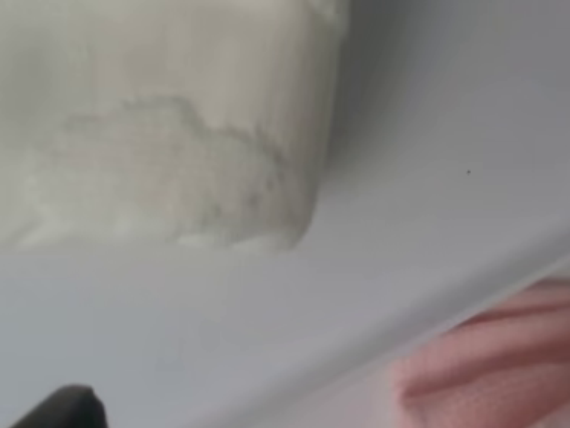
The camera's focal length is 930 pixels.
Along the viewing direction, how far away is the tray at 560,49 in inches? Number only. 10.6
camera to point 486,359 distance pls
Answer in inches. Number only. 10.7
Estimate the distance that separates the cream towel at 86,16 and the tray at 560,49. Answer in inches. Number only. 5.5
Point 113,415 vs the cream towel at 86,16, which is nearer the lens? cream towel at 86,16
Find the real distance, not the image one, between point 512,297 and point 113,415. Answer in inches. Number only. 4.6
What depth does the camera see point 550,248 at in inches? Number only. 10.8
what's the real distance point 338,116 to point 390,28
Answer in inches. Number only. 1.1
